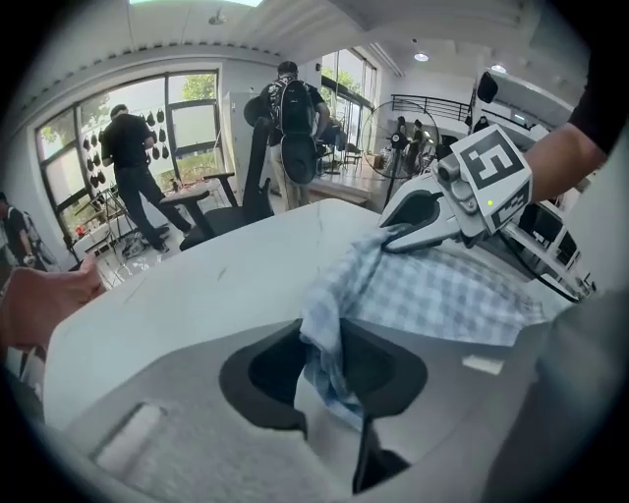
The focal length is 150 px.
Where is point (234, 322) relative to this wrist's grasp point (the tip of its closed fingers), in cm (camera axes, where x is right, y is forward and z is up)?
(-8.2, 0.5, -1.6)

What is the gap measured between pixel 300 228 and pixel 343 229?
0.077 m

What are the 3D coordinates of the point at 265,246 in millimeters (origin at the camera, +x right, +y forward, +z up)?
(-75, 211, 1)

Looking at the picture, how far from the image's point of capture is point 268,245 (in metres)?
0.214

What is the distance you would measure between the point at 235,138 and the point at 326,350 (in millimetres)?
2863

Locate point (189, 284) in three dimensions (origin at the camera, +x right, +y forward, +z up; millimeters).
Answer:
(-152, 142, -45)

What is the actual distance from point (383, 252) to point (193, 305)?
8.98 inches

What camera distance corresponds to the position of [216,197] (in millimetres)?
2141

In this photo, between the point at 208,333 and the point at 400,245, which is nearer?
the point at 208,333

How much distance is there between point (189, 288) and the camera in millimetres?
138

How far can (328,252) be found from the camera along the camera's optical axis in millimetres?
205

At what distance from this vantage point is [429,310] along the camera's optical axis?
0.127m

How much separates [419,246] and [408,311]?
0.081 meters

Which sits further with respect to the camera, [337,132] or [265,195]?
[337,132]

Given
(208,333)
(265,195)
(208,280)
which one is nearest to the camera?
(208,333)

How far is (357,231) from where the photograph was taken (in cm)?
25.9

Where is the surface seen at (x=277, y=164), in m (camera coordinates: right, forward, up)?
(-0.390, 1.338, 0.813)

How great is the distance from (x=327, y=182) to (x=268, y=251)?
290.7 cm

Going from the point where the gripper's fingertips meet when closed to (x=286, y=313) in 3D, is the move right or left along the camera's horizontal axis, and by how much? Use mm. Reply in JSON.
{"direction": "left", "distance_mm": 36}

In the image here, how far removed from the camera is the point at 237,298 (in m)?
0.137

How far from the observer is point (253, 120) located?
0.487 metres

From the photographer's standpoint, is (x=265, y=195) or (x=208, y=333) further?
(x=265, y=195)

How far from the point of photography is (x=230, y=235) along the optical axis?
0.763 ft

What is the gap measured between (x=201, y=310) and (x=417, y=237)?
249 mm

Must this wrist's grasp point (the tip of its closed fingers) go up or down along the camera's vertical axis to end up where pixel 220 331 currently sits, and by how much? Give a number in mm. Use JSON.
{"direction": "down", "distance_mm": 21}

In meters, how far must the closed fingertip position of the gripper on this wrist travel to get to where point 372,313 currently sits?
0.050

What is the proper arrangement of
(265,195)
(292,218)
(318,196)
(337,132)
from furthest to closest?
(337,132), (318,196), (265,195), (292,218)
